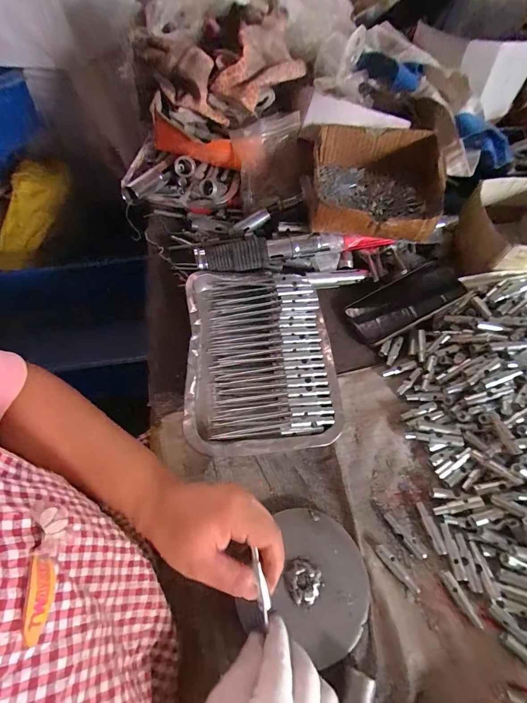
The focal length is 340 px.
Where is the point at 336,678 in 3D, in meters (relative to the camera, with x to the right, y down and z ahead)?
(0.062, 0.280, 0.293)

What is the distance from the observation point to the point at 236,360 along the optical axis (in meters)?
0.443

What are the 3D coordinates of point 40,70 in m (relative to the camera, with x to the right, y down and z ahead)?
(-0.520, -0.656, 0.799)

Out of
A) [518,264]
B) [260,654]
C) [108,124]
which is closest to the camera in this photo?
[260,654]

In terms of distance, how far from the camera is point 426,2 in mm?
554

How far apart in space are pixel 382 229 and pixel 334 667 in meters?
0.475

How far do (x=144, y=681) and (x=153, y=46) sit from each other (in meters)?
0.756

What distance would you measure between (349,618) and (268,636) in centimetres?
9.5

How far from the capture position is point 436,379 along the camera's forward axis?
17.74 inches

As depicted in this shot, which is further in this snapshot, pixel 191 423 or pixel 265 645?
pixel 191 423

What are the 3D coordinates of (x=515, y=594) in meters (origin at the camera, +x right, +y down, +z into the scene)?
(0.247, 0.239, 0.336)

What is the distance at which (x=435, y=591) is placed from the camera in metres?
0.340

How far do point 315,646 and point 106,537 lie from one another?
0.688 ft

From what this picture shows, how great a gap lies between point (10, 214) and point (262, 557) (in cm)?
107.8

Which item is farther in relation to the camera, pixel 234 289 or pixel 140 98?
pixel 140 98

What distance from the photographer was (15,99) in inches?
32.89

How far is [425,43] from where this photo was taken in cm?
57.5

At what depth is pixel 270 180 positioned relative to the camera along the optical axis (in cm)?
55.7

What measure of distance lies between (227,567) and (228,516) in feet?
0.126

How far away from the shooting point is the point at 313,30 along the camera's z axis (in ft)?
1.964

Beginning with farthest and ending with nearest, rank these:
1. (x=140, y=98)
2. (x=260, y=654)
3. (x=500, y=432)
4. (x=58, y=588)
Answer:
(x=140, y=98) → (x=500, y=432) → (x=260, y=654) → (x=58, y=588)

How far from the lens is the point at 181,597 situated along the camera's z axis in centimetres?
34.9
